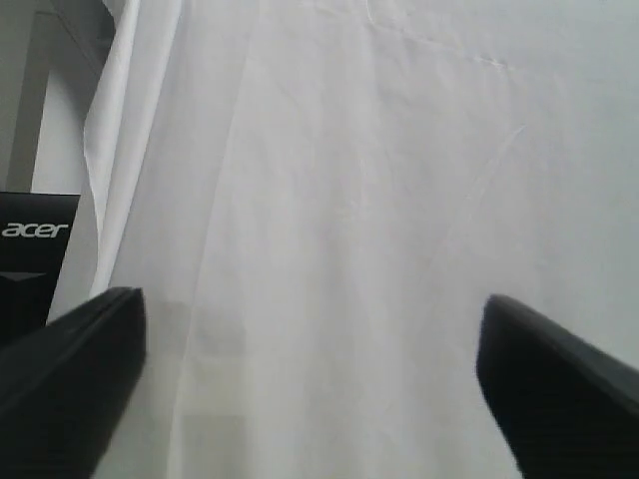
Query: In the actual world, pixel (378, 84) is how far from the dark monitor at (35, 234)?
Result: 585mm.
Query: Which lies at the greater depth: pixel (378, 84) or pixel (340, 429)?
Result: Pixel (378, 84).
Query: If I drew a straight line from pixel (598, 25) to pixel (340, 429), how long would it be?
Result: 814mm.
